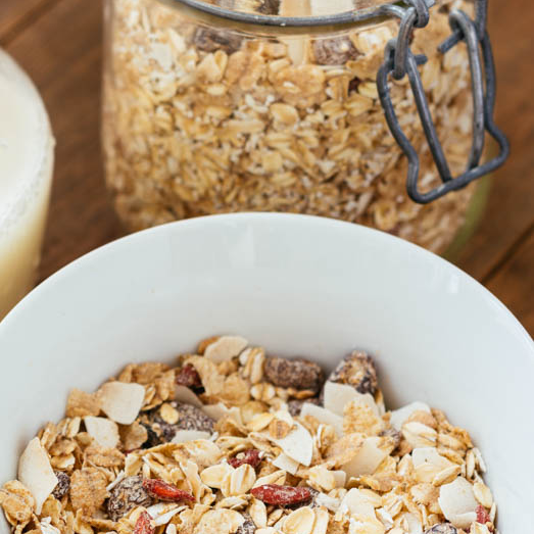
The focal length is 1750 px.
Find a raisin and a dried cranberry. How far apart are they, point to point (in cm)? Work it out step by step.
Raisin: at (182, 423), depth: about 39.3 cm
Dried cranberry: at (282, 494), depth: about 37.0 cm
Offset across the image: about 2.5 cm
Depth offset = 39.3 - 37.0 = 2.3 cm
Straight-line distance = sqrt(offset across the image^2 + depth offset^2) = sqrt(2.5^2 + 2.3^2) = 3.4 cm
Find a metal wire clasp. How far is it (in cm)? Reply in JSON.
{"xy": [479, 81], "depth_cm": 39.5}
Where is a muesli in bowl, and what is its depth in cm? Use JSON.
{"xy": [251, 523], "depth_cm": 36.7}
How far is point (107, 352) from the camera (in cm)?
40.0
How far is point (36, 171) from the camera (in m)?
0.41
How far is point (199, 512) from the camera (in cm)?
36.8
